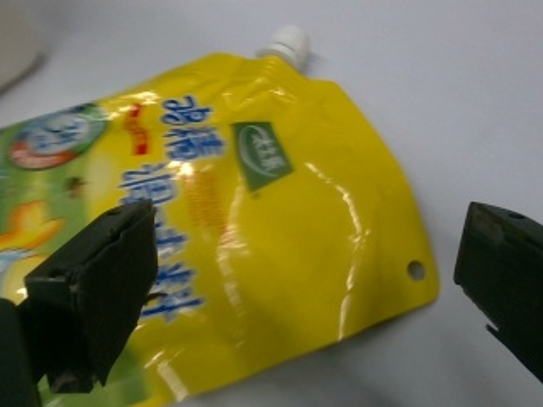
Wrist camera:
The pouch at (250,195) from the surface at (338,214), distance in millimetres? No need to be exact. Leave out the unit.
33
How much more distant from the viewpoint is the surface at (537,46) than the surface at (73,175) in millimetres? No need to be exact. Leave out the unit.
36
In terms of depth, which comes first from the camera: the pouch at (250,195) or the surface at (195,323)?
surface at (195,323)
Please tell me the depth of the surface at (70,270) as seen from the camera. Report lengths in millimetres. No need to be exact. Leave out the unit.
61
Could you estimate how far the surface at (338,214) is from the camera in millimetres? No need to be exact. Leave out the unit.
127
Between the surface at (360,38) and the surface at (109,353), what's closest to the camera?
surface at (109,353)
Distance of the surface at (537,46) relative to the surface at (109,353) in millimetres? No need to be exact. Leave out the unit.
217
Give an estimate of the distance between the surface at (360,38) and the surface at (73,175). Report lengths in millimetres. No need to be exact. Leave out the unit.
156
